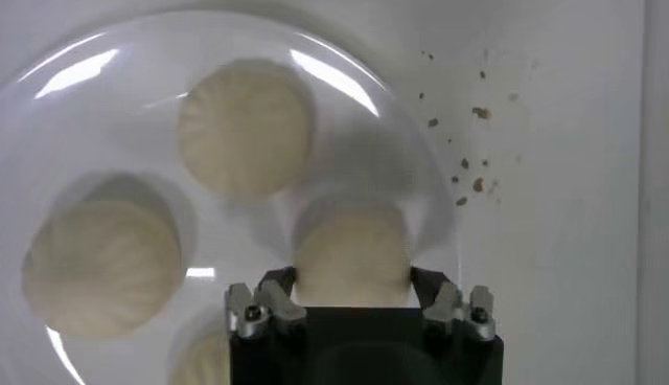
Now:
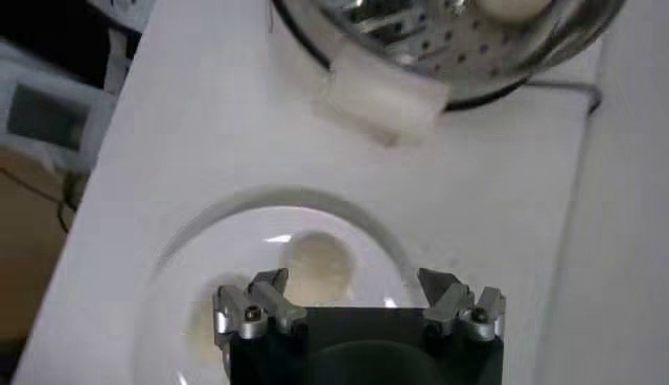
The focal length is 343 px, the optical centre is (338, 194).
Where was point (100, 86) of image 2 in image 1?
out of view
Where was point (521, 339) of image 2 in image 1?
[574, 188]
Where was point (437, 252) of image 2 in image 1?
[424, 76]
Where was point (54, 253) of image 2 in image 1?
out of view
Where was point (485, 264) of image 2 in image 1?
[503, 83]
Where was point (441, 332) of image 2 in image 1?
on the gripper
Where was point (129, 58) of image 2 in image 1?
out of view
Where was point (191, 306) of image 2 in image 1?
[17, 235]
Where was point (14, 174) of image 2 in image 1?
out of view
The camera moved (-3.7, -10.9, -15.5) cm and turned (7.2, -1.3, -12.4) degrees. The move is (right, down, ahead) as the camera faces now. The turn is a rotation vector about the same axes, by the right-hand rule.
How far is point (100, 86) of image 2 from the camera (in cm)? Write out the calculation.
Match in image 1: out of view, so can't triangulate
Depth by eye ≈ 82.4 cm
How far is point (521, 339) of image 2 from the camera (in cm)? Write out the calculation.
Match in image 1: (574, 188)
Lens distortion: small
Without the rotation = (574, 188) rotated by (-7.2, 1.3, 12.4) degrees = (580, 285)
Parallax in x = 580 - 521 = 59 px
Pixels from centre = 580 - 338 = 242 px
Depth = (focal length × move right - pixels from centre × move ahead) / parallax = (343 × (-3.7) - 242 × (-15.5)) / 59 = (-1269.1 - (-3751)) / 59 = 2481.9 / 59 = 42.1 cm
